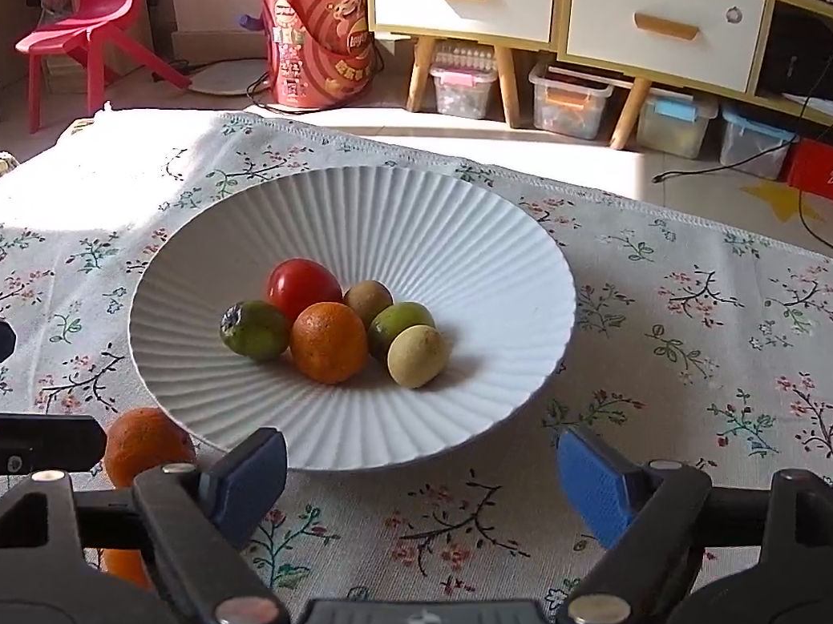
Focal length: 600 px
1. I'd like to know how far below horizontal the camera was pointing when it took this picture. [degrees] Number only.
43
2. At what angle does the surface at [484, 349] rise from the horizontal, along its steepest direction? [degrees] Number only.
30
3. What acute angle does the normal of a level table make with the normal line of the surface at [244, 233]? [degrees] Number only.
28
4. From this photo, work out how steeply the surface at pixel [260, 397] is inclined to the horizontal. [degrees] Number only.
25
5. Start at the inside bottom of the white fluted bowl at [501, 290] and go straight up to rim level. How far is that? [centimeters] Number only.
3.3
